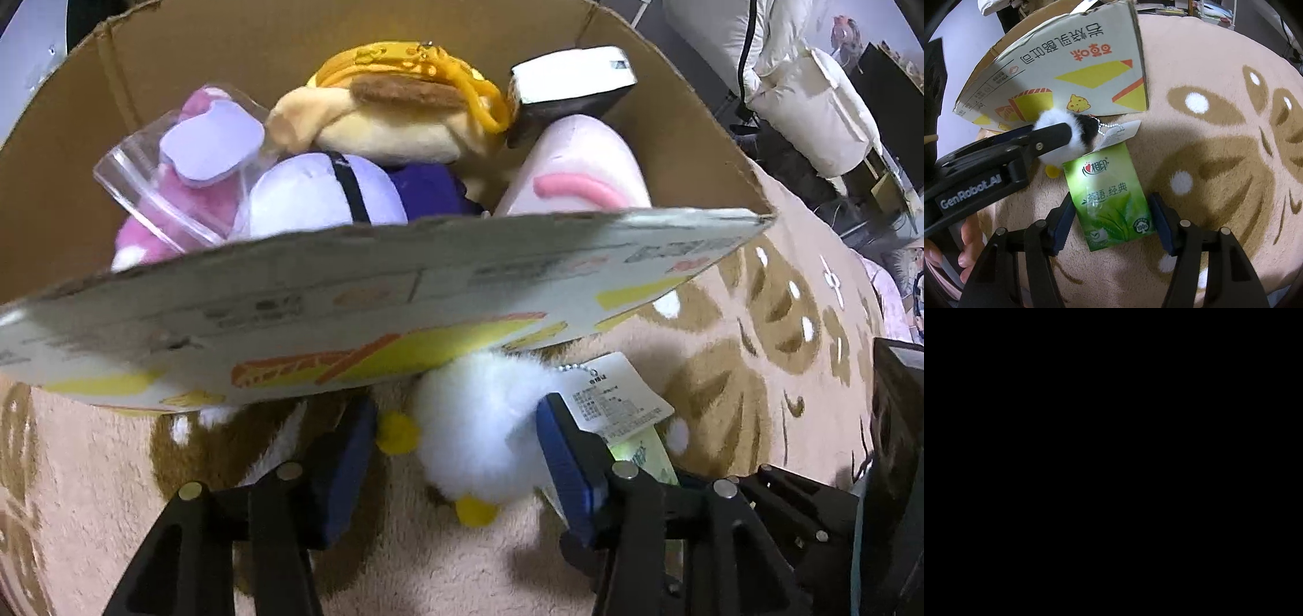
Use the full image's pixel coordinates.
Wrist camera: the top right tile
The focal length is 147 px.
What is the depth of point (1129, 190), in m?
0.100
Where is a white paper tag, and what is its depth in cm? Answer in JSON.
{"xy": [1118, 136], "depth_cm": 12.8}
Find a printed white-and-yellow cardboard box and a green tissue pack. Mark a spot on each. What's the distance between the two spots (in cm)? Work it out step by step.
Printed white-and-yellow cardboard box: at (1075, 71), depth ≈ 8.8 cm
Green tissue pack: at (1111, 197), depth ≈ 9.9 cm
Gap in the image plane ≈ 9.1 cm
Depth gap = 9.9 - 8.8 = 1.1 cm
Straight-line distance = √(gap in the image plane² + depth gap²) = √(9.1² + 1.1²) = 9.2 cm
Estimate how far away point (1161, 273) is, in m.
0.098
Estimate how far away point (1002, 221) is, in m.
0.161
